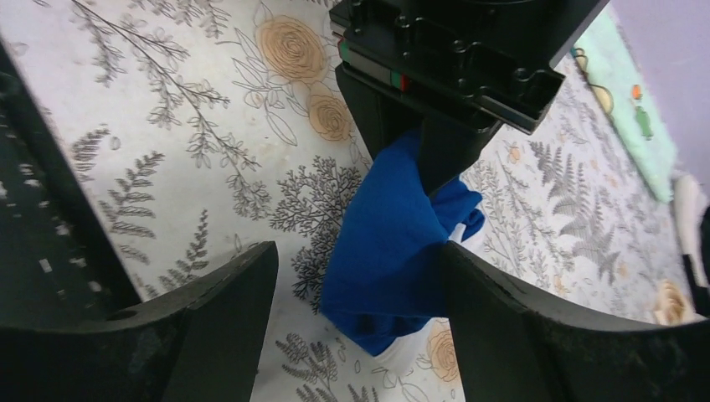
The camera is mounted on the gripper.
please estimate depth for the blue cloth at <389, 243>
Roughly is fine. 14 cm
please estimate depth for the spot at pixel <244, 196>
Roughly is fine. 16 cm
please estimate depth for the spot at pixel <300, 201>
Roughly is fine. 17 cm
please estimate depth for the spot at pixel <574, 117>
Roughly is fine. 37 cm
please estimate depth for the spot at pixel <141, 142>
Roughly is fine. 14 cm
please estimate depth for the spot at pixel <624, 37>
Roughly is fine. 55 cm
